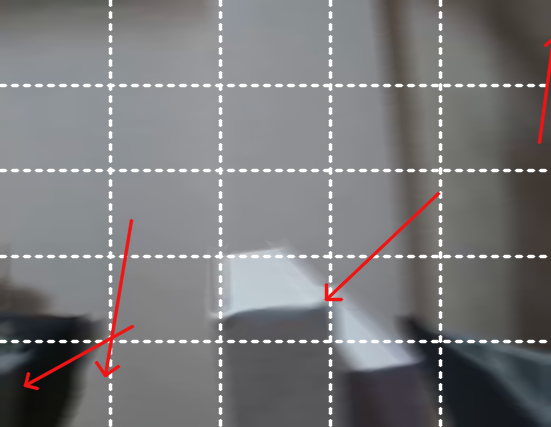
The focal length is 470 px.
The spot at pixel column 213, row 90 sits 1.51 meters from the camera.
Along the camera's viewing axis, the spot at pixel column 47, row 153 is 1.48 meters out.
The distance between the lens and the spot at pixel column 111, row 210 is 1.50 meters.
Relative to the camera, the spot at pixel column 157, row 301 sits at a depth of 1.53 meters.
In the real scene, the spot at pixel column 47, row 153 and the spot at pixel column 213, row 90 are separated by 0.58 meters, point to point.
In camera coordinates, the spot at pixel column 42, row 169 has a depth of 1.48 meters.
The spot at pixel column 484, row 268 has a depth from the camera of 1.63 meters.
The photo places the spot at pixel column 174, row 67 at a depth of 1.49 meters.
